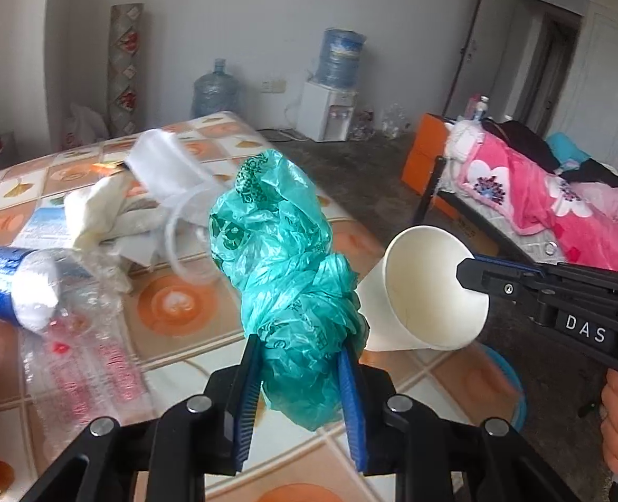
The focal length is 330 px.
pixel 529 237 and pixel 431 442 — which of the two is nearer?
pixel 431 442

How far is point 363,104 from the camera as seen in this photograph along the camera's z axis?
2.30 m

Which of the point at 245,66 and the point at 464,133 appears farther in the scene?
the point at 245,66

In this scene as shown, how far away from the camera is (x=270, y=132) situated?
2020 millimetres

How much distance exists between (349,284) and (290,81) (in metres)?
2.11

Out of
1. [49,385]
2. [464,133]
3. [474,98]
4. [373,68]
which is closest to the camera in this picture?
[49,385]

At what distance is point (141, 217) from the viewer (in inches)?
10.86

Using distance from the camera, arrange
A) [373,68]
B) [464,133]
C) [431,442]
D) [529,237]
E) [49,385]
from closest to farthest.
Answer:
[431,442]
[49,385]
[529,237]
[464,133]
[373,68]

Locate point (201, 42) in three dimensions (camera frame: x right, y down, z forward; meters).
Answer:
(-0.582, -1.163, 1.458)

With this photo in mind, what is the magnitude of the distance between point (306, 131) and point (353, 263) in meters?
1.95

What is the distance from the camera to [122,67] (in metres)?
1.18

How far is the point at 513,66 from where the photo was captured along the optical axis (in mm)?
2877

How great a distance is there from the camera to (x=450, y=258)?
0.19m

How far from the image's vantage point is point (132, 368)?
7.89 inches

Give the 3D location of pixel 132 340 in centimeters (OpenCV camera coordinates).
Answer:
(-13.8, 6.9, 21.9)

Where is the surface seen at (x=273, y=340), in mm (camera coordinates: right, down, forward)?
(-12, 31, 109)

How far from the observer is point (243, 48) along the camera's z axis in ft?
5.28

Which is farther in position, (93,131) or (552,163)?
(93,131)

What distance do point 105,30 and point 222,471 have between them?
1.81 meters

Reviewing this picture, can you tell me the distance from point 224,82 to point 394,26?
1.42 metres

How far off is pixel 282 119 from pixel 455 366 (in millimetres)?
2109

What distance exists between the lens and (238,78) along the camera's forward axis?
1727mm

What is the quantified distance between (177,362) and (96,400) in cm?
6.9
